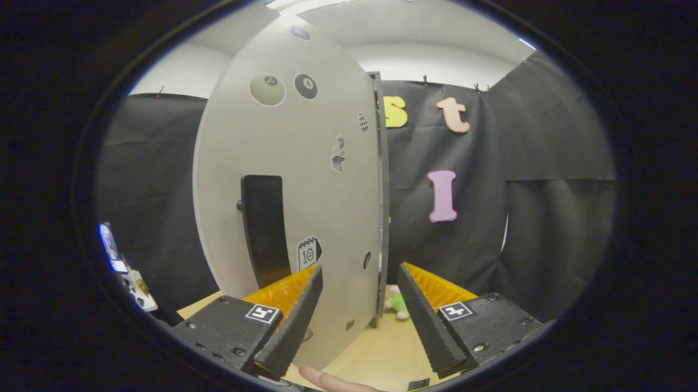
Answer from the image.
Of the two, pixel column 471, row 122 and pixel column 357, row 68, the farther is pixel column 471, row 122.
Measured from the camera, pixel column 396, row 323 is 48.2 cm away.
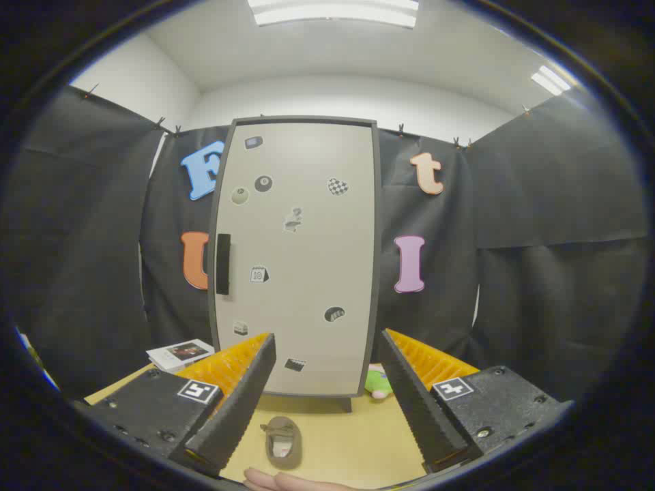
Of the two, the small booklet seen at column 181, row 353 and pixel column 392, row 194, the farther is pixel column 392, row 194.
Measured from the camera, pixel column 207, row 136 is 102.1 cm away.
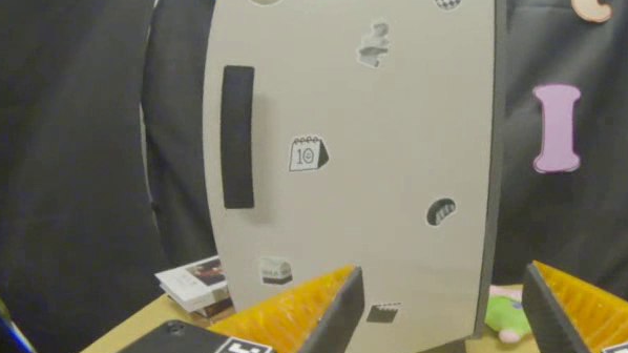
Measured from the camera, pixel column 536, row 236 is 86.1 cm away.
